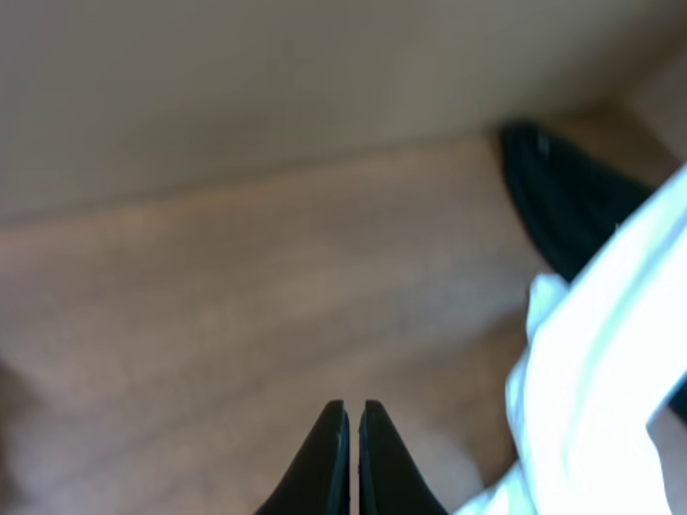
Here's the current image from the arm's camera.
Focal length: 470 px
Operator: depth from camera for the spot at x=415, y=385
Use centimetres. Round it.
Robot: 47 centimetres
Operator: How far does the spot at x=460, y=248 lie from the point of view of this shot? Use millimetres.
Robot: 587 millimetres
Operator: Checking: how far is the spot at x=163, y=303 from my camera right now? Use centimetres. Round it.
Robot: 45 centimetres
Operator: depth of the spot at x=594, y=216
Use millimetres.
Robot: 662 millimetres
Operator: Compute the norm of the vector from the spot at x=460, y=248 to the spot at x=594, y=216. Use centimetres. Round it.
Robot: 23 centimetres
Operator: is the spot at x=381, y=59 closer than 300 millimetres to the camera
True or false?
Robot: false
